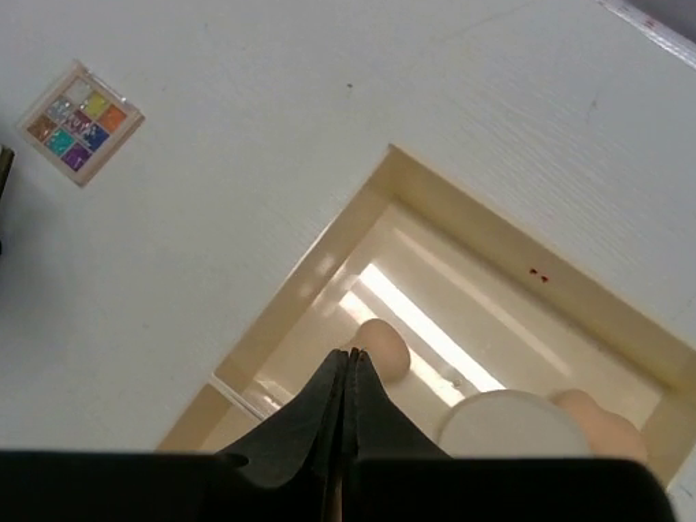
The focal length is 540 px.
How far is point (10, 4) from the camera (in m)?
0.42
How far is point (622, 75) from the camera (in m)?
0.38
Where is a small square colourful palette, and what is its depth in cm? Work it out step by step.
Location: (78, 125)
Endpoints: (48, 157), (109, 89)
Size in the image = √((109 − 48)² + (157 − 89)²) = 91 px
Actual size ≈ 6.8 cm
Depth = focal length × actual size / size in the image = 540 × 6.8 / 91 = 40.4 cm
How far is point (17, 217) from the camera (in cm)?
39.1
